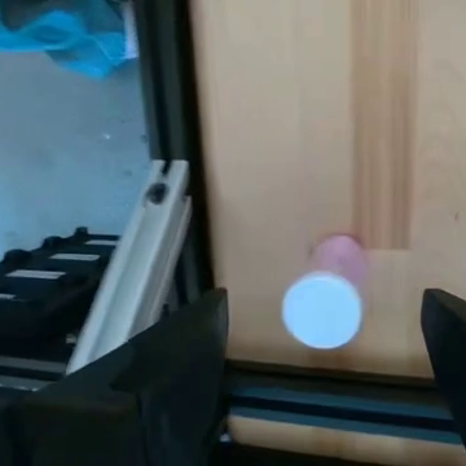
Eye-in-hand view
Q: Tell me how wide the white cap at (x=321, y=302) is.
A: Probably around 2.6 cm.
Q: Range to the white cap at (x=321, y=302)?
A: Roughly 13.5 cm.
